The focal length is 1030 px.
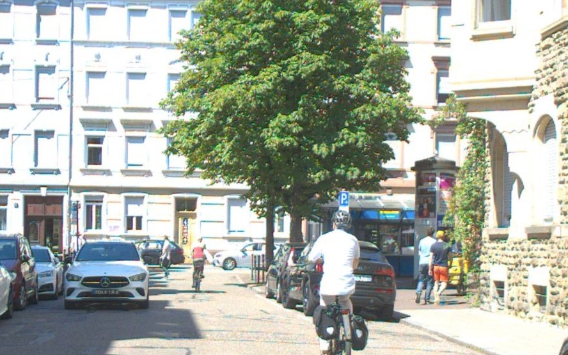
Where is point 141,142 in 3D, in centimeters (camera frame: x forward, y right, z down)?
(6032, -833, -195)

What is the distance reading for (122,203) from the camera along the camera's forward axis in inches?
2356

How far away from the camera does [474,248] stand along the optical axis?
25.2 metres

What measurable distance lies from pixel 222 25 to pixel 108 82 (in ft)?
92.9

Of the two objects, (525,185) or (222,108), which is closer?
(525,185)

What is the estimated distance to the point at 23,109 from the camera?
195 feet

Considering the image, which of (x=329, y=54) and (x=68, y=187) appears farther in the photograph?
(x=68, y=187)

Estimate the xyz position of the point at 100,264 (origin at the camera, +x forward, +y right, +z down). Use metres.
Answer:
(21.84, -3.92, 1.76)

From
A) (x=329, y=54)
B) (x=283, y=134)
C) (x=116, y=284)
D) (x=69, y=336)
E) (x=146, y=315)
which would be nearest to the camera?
(x=69, y=336)

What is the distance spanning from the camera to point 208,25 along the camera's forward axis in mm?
33193

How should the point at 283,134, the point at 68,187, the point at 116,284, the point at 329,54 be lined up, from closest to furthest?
the point at 116,284, the point at 283,134, the point at 329,54, the point at 68,187

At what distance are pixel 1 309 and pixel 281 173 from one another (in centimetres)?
1533

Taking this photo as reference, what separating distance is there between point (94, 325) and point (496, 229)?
9.90m

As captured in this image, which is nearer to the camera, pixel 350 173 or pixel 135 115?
pixel 350 173

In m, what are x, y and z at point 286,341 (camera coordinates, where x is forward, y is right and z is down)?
(15.40, 0.04, 2.33)

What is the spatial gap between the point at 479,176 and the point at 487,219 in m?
1.12

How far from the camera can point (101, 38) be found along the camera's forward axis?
60.4 metres

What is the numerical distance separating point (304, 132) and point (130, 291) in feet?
40.3

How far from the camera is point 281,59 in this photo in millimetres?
31709

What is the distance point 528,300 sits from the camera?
21201 millimetres

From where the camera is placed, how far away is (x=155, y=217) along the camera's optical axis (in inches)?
2364

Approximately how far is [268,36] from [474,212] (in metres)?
10.2

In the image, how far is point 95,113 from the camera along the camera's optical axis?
59.9 meters
